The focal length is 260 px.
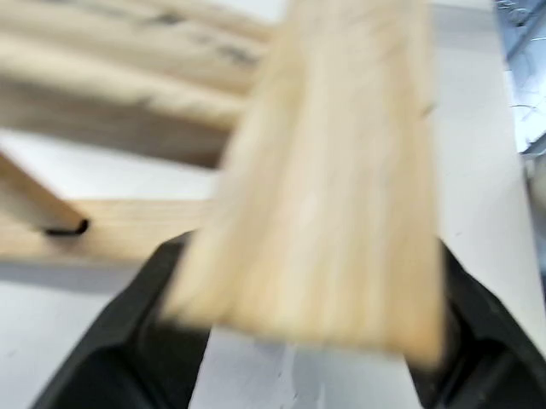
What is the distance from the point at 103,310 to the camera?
59 millimetres

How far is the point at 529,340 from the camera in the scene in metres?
0.057

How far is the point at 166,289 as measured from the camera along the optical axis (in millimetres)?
62

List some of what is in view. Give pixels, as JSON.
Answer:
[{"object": "board", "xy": [333, 169]}]
